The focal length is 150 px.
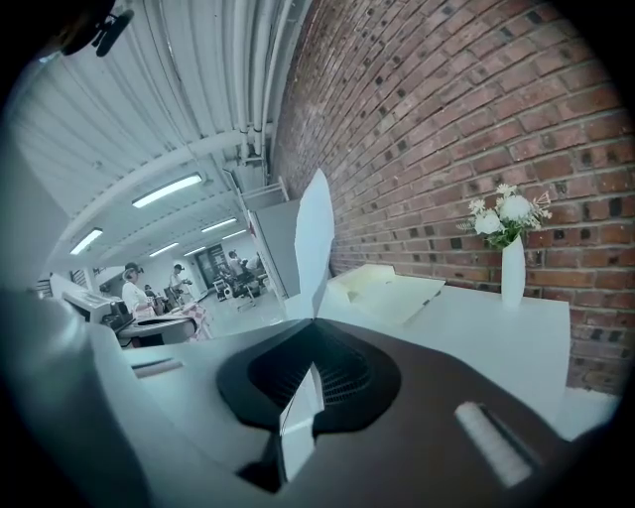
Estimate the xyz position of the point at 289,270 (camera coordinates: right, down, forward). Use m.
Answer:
(-0.263, 0.192, 1.386)

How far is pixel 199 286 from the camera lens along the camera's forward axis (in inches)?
151.70

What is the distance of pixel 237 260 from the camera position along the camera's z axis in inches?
155.12

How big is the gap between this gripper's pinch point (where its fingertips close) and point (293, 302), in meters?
0.934

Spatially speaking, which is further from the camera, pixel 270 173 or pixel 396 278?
pixel 270 173

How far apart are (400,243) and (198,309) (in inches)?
90.90

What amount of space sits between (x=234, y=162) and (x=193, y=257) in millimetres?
3348

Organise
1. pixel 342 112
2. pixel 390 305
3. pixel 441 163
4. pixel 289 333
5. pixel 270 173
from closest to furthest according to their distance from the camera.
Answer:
pixel 289 333 < pixel 441 163 < pixel 390 305 < pixel 342 112 < pixel 270 173

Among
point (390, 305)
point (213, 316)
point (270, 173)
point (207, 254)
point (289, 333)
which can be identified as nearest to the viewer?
point (289, 333)

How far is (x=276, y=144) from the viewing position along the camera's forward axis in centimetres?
181.5

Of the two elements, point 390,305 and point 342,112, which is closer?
point 390,305

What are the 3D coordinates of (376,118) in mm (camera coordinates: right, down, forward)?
(259, -574, 505)

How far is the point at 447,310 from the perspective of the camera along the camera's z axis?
380mm

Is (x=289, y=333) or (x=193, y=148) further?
(x=193, y=148)

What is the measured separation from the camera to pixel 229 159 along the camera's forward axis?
7.334 ft

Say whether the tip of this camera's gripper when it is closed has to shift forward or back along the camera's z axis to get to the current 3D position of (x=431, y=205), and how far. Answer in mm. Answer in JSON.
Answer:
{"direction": "forward", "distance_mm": 373}

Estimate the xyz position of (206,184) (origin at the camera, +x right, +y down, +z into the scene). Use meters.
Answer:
(-1.804, -1.079, 2.014)

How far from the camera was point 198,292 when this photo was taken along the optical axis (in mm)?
3812

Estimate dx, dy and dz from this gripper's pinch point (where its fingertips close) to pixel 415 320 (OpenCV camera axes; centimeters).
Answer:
(32.8, 18.0, 30.7)

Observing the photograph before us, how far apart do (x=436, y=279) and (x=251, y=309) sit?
3.599m

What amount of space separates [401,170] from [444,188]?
7.74 inches

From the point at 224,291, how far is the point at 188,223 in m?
2.361

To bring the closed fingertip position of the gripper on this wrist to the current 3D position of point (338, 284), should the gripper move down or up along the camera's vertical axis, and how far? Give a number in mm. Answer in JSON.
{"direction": "down", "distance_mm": 143}

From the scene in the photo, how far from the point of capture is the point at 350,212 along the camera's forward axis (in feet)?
3.195

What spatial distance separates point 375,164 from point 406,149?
7.10 inches

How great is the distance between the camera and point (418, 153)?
43.5 cm

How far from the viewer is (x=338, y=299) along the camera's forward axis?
2.617ft
